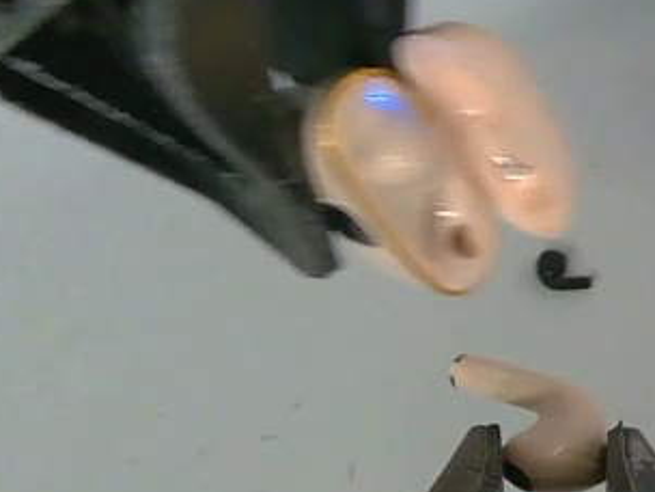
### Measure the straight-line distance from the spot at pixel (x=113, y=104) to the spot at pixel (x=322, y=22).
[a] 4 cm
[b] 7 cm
[a]

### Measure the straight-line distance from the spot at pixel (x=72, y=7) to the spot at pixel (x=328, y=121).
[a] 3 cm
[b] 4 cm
[b]

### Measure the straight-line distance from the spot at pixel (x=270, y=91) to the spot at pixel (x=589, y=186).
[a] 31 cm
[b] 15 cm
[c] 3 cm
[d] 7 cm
[a]

